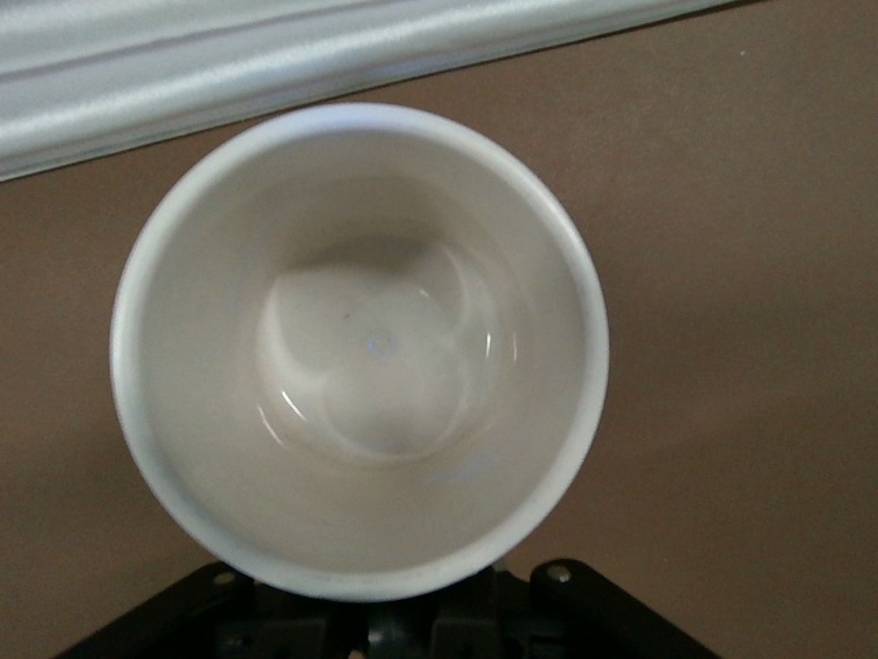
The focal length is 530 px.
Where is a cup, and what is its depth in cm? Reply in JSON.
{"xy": [358, 349], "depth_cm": 18.4}
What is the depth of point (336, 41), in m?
0.184
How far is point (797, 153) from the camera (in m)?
0.206
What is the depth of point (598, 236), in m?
0.204
